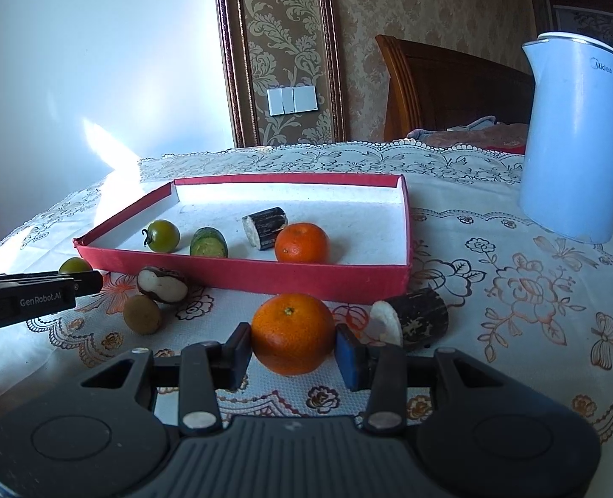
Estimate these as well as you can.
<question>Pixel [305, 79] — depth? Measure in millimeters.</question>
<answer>about 955 mm</answer>
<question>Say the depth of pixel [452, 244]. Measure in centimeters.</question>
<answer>about 27.1 cm</answer>
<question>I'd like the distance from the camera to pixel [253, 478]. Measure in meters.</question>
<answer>about 0.041 m</answer>
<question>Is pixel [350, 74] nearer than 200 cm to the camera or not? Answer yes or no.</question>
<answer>yes</answer>
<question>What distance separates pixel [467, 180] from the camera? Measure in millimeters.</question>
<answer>about 423 mm</answer>
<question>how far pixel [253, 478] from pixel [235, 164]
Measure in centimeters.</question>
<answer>about 60.8 cm</answer>
